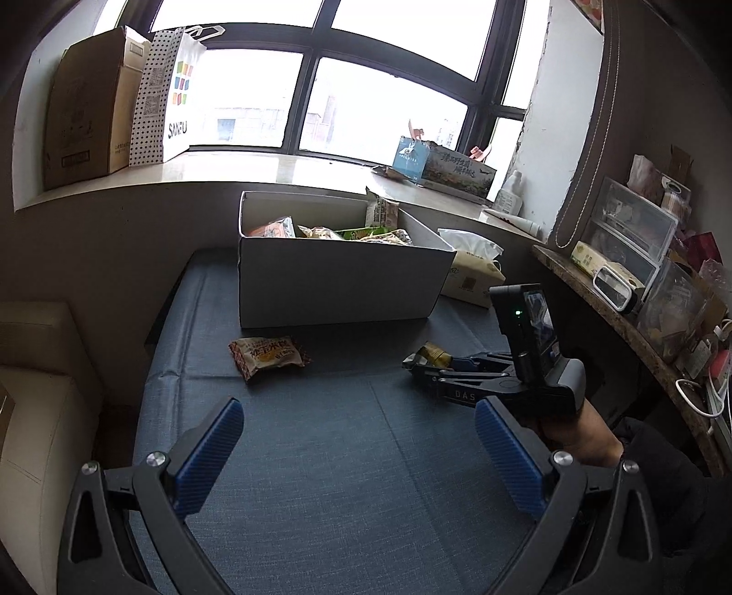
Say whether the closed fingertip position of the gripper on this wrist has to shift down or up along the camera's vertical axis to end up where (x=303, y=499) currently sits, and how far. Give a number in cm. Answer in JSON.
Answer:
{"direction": "down", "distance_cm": 11.1}

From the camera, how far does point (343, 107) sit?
82.7 centimetres

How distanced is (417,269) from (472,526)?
31.3cm

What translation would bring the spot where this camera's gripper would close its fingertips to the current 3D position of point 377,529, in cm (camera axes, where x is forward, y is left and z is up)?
(4.8, -1.4, -13.6)

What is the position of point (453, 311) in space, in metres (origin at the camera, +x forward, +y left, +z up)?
(0.481, -0.165, 0.010)

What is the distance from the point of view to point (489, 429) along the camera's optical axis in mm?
97

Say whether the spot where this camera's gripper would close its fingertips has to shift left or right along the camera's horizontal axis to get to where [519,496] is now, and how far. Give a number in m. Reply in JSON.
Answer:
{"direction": "right", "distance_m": 0.052}

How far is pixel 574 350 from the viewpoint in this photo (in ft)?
3.569

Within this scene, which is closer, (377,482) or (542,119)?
(377,482)

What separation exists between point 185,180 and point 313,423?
453 mm

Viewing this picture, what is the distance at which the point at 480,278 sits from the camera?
489 millimetres

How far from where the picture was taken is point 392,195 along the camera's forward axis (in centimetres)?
55.9

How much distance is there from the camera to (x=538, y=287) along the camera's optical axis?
22.8 cm

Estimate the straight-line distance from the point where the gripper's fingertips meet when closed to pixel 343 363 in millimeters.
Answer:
193

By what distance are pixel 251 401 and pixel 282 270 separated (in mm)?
143

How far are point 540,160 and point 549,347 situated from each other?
0.854 metres

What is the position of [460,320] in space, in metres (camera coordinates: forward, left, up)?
(0.465, -0.173, -0.005)

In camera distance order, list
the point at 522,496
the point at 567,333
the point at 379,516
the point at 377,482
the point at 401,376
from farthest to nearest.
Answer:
the point at 567,333 > the point at 401,376 > the point at 377,482 > the point at 379,516 > the point at 522,496

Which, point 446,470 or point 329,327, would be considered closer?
point 446,470

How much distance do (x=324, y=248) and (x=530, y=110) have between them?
1.003m

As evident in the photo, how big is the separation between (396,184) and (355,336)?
556mm

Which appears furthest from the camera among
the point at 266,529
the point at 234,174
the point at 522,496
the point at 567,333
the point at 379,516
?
the point at 567,333

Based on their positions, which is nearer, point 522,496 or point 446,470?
point 522,496

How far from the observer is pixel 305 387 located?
282 mm

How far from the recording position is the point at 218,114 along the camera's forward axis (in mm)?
707

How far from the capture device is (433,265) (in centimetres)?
37.7

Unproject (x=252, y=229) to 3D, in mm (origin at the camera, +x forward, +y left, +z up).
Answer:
(437, 183, 149)
